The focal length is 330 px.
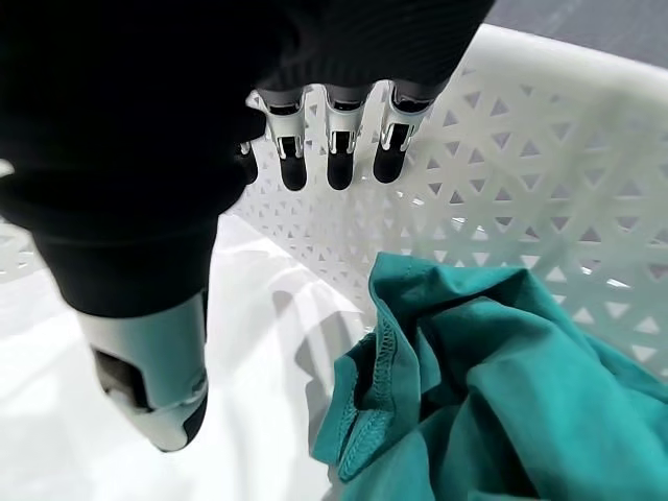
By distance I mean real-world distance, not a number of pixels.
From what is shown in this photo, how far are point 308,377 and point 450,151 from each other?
14.7cm

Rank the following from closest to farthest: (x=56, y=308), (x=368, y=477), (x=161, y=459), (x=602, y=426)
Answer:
(x=602, y=426), (x=368, y=477), (x=161, y=459), (x=56, y=308)

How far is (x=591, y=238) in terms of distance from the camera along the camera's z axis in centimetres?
11.1

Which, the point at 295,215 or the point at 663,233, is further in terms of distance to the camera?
the point at 295,215

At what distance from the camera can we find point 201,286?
0.064 metres

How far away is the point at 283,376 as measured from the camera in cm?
20.3

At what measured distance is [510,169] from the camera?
118mm

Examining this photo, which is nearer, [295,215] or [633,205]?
[633,205]

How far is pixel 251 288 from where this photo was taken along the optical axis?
24.8 cm

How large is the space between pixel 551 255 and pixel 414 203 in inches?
2.41

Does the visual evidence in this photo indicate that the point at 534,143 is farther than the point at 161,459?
No

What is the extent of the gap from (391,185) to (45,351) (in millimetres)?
221

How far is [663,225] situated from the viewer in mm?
96

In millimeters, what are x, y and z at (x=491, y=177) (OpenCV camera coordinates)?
(66, -33, 125)

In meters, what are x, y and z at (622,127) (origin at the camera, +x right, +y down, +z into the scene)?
(0.085, -0.038, 0.091)

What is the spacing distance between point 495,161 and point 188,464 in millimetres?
189

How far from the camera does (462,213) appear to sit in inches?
5.70

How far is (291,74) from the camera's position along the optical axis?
0.067 metres

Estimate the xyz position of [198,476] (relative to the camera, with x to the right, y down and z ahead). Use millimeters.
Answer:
(-56, 100, 157)

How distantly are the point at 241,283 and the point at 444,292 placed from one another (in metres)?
0.158

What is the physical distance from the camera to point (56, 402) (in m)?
0.175

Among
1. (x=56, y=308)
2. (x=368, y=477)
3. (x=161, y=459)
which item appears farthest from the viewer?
(x=56, y=308)

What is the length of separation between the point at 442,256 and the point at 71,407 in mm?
208
